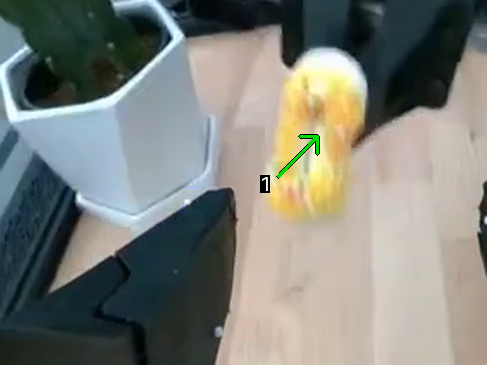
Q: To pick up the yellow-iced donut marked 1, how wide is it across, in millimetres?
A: Roughly 23 mm.
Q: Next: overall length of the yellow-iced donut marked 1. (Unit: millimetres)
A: I'd say 55 mm.
